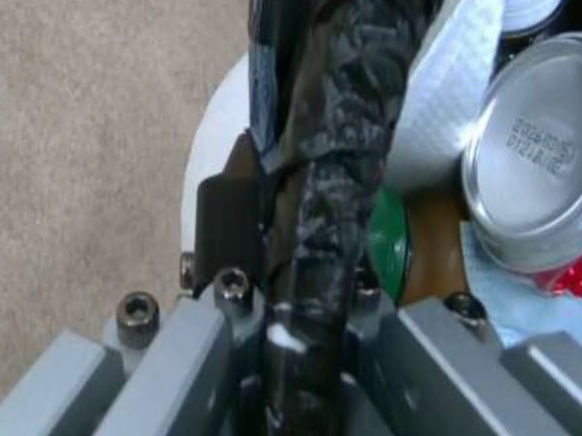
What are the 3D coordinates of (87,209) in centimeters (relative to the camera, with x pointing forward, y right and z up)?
(51.6, -22.9, 0.6)

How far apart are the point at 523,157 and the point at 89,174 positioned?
1.583 feet

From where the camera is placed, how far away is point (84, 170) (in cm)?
52.6

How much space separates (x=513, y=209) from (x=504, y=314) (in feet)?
0.08

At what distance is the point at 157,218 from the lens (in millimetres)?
561

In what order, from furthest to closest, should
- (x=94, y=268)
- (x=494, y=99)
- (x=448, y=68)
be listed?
(x=94, y=268)
(x=494, y=99)
(x=448, y=68)

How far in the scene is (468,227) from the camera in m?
0.16

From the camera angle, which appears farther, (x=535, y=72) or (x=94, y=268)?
(x=94, y=268)

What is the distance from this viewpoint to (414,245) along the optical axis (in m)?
0.16

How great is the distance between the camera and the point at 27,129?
0.50m

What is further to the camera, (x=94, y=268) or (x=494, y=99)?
(x=94, y=268)

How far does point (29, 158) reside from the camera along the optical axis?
0.49 m

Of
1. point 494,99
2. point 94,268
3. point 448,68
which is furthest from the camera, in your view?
point 94,268

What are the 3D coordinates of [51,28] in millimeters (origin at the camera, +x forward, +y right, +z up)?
(555, -299, 177)

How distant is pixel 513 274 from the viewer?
154 mm

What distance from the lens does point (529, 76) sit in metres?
0.15

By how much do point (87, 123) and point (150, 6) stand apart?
182 mm

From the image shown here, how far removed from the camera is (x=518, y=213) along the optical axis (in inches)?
5.85

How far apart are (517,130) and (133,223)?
0.46 m

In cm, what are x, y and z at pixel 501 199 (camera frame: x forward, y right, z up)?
(15.0, 6.1, 0.4)

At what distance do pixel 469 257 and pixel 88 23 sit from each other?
22.44 inches

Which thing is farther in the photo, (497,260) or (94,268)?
(94,268)

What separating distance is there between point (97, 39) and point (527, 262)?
57.1 cm
